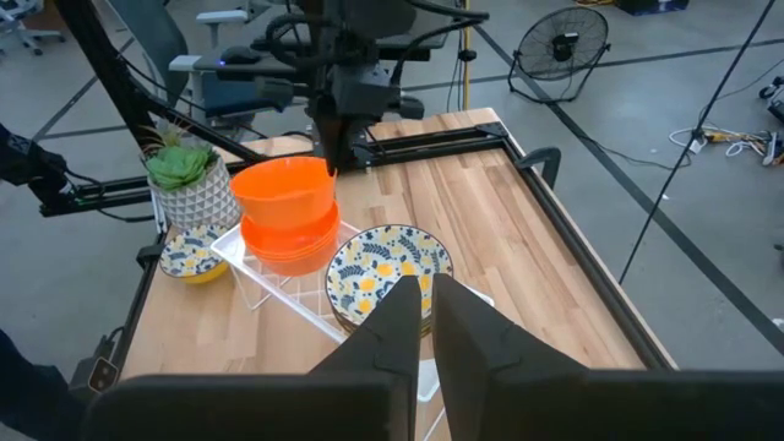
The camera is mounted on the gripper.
What's the span of the potted green plant along its longest direction in cm? -> 18.1 cm
How wide is the potted green plant, so I know how far to open the claw in cm? -> 12.6 cm
Where along the depth axis is the potted green plant, counting from the camera in cm? -> 67.4 cm
